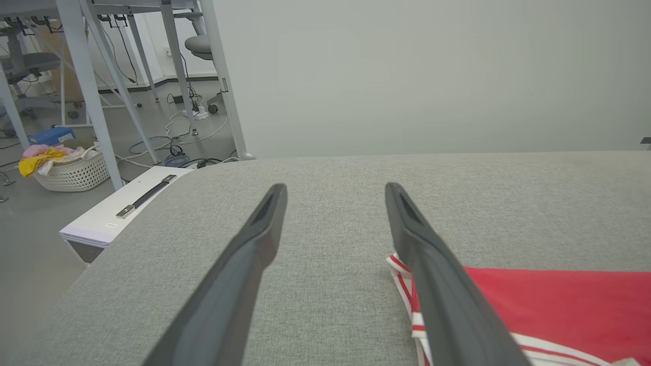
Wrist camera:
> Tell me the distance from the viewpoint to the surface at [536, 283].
21.1 cm
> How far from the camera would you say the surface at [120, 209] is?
65.5 cm
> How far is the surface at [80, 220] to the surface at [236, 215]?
61.7 cm
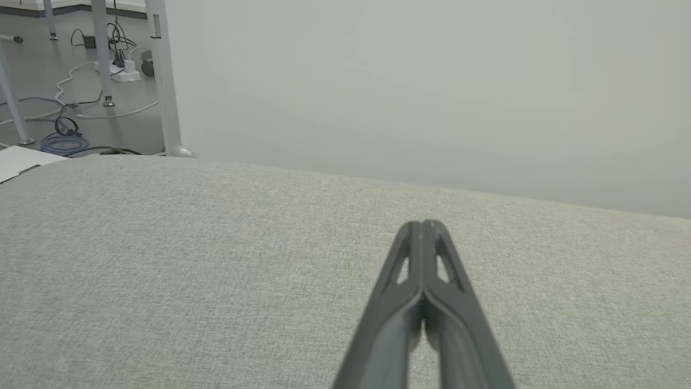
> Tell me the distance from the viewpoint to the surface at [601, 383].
21.8 cm
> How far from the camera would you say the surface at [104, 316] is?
25.2 cm
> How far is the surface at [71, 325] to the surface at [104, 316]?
1.7 cm
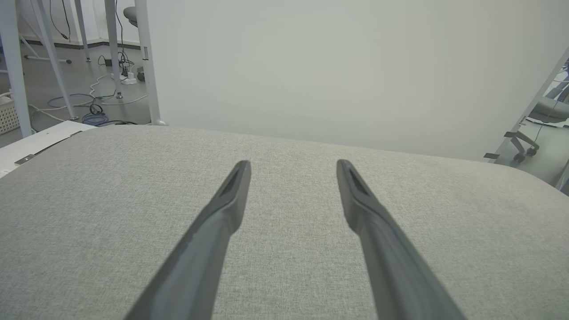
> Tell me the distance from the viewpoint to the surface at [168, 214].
23.9 cm
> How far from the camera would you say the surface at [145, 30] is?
54.4 cm
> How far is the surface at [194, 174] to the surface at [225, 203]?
24.2 cm
